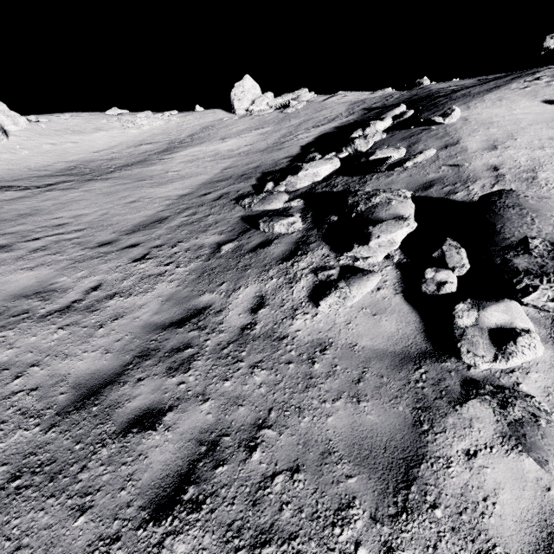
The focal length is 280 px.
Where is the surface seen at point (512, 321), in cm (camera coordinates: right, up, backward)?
(288, -54, -338)

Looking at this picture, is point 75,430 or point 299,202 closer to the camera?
point 75,430

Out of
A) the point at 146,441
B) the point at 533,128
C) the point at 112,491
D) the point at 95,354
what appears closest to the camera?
the point at 112,491

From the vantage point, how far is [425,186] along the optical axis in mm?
6402

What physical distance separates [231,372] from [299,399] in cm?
107

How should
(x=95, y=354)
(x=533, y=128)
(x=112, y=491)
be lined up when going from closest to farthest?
1. (x=112, y=491)
2. (x=95, y=354)
3. (x=533, y=128)

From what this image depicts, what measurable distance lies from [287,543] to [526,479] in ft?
7.13

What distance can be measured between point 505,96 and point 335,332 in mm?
11971

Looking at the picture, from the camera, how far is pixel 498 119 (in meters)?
8.59

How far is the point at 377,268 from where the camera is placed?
4.85 meters

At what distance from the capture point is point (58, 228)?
33.0 ft

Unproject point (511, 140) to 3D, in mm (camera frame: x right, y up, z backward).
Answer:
(6105, 3555, -7223)

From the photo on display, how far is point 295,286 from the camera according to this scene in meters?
5.02

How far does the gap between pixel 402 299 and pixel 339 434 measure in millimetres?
2272

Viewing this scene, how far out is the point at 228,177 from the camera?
42.2 feet

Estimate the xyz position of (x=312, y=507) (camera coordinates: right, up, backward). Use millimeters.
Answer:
(322, -2069, -2484)

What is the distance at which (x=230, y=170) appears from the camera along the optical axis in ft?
45.4

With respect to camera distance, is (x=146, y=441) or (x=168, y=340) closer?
(x=146, y=441)

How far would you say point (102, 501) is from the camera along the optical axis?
111 inches

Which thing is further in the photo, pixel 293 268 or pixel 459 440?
pixel 293 268

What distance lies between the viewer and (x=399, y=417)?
3.03 m

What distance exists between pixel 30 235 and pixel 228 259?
8.19 metres

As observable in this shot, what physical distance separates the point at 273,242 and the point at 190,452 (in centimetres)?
443
